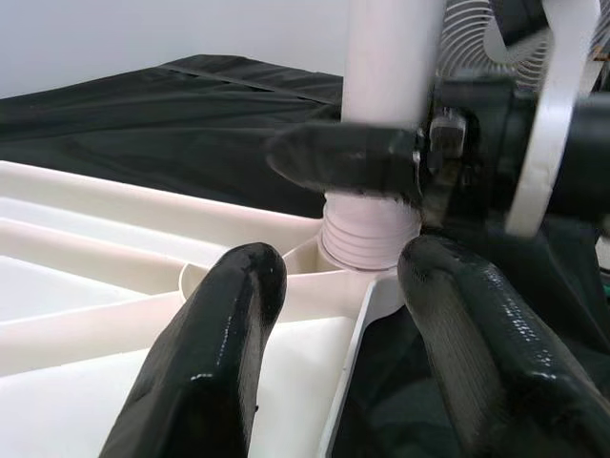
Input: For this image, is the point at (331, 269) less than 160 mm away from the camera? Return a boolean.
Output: false
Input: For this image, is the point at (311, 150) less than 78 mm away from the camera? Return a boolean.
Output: false
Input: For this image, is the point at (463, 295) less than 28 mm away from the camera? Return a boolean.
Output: false
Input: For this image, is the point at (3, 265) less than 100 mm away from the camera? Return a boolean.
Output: false
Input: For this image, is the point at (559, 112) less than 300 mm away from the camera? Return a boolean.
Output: true
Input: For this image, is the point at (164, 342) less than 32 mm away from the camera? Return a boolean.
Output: false
